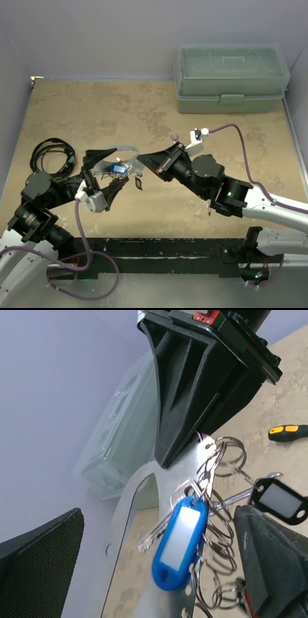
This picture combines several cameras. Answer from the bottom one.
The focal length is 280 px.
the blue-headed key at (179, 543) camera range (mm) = 151
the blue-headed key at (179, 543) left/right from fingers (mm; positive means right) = 9
